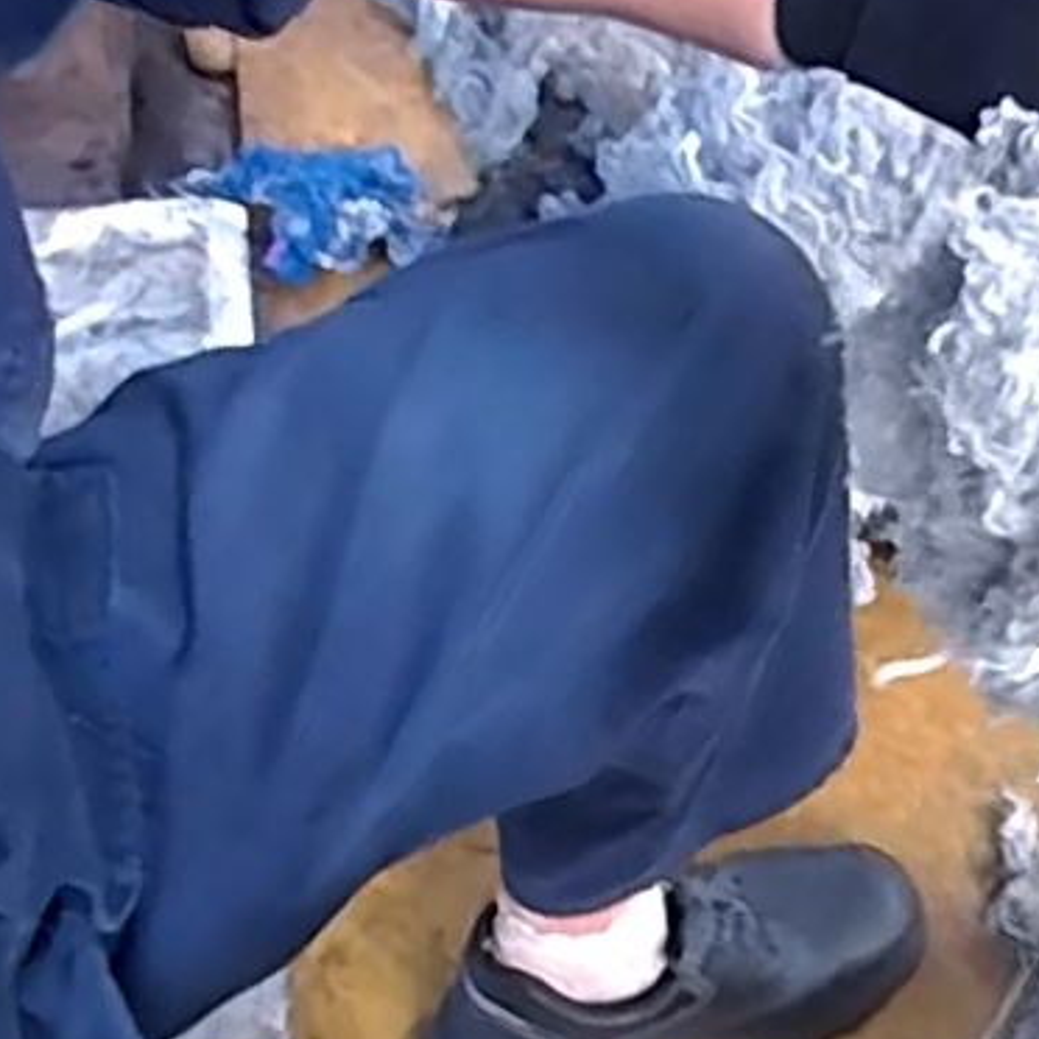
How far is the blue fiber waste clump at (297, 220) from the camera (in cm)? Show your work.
Edge pixels: (178, 194), (401, 153)
Actual span ≈ 18.0 cm
Span in the image = sqrt((401 - 178)^2 + (194 - 153)^2) = 227 px
Focal length ≈ 1610 px
Depth = focal length * actual span / span in the image = 1610 * 18.0 / 227 = 127.7 cm
